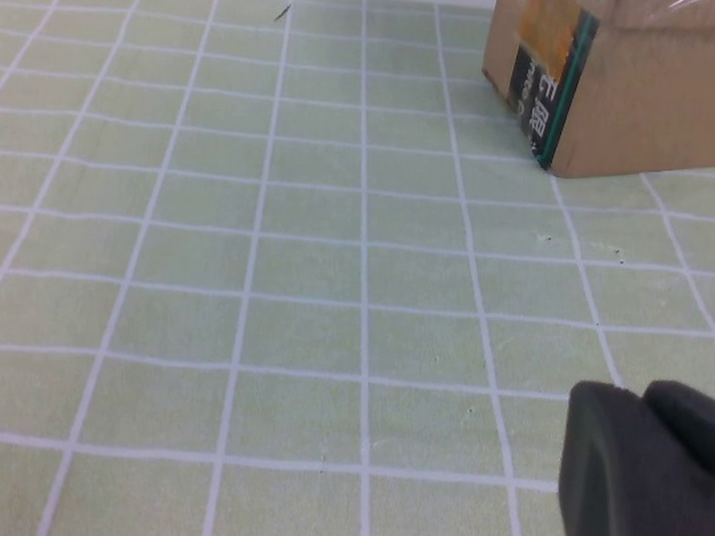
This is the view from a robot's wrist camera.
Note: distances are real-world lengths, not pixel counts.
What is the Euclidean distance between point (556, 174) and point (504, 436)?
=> About 16.4 centimetres
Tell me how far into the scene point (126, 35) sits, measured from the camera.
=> About 46.7 centimetres
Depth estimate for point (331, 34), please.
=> About 49.2 centimetres
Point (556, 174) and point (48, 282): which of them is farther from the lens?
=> Point (556, 174)
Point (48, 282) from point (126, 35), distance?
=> About 21.2 centimetres
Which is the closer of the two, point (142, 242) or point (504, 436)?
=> Point (504, 436)
